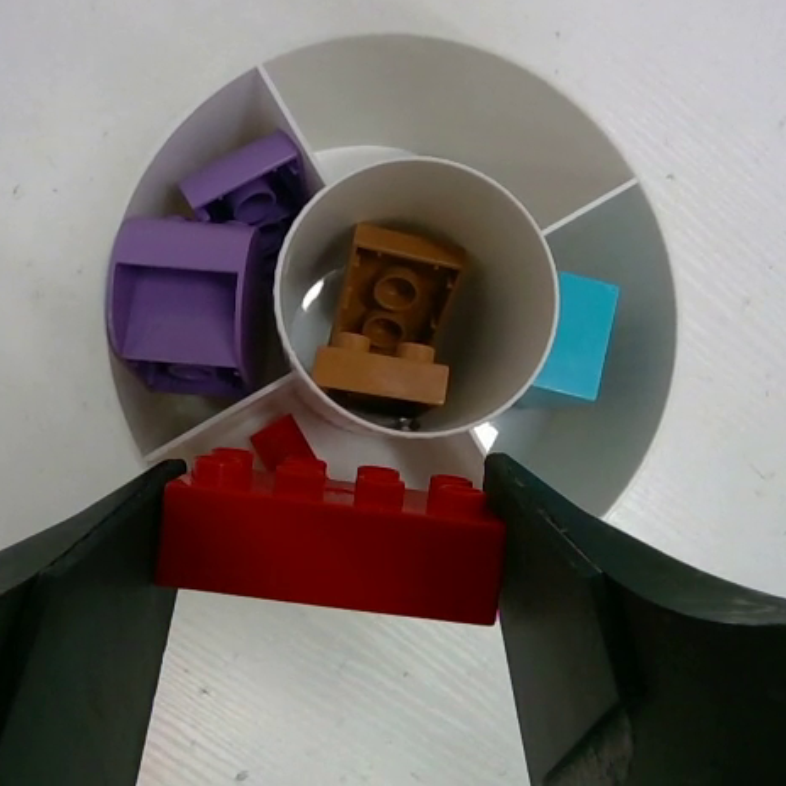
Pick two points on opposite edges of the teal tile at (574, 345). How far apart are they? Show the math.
Actual span ≈ 3.5 cm
Edge pixels: (554, 406), (596, 280)
Span in pixels = √((596 - 554)² + (406 - 280)²) = 133 px
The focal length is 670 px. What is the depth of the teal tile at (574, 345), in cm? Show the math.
Distance = focal length · actual span / span in pixels = 670 · 3.5 / 133 = 17.6 cm
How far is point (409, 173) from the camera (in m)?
0.151
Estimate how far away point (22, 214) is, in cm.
25.2
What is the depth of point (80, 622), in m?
0.090
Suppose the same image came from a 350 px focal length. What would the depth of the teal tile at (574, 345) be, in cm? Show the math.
Distance = focal length · actual span / span in pixels = 350 · 3.5 / 133 = 9.2 cm
